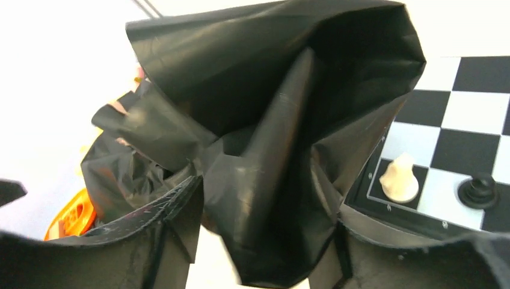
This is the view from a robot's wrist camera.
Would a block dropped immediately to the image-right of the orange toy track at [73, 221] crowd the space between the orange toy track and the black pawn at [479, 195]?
yes
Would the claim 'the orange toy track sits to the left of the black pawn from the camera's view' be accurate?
yes
